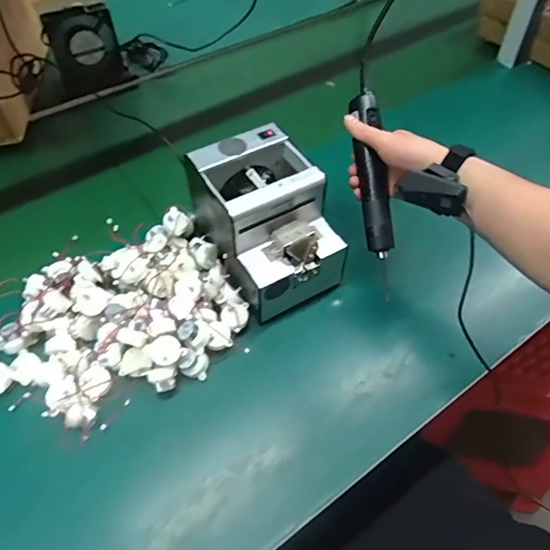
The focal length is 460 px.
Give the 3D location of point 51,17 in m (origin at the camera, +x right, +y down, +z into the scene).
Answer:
(-0.405, -0.468, 0.841)

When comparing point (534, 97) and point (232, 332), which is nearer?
point (232, 332)

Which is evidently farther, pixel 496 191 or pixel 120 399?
pixel 120 399

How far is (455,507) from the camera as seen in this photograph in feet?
1.839

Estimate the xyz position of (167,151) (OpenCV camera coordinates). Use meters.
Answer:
(-0.185, -0.214, 0.801)

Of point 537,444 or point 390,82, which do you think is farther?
point 390,82

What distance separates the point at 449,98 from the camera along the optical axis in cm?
107.6

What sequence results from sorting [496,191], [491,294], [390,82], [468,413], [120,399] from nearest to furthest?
[496,191] → [120,399] → [491,294] → [468,413] → [390,82]

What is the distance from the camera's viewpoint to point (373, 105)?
0.571m

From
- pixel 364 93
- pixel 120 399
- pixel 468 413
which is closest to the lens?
pixel 120 399

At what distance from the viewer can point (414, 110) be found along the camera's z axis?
113.9 centimetres

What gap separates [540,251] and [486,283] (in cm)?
20.4

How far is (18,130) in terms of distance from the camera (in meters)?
0.801

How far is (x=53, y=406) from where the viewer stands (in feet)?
1.587

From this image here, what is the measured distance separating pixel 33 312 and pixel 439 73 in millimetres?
949

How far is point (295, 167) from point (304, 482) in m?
0.363

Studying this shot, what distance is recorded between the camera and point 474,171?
47.4cm

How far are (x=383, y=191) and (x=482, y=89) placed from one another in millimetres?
608

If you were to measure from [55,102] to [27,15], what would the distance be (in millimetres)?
180

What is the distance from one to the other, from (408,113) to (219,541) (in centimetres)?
104.3

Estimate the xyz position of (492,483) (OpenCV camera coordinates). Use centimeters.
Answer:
(48.9, 46.8, 104.1)

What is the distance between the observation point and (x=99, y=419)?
0.506m

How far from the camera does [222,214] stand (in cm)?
51.8
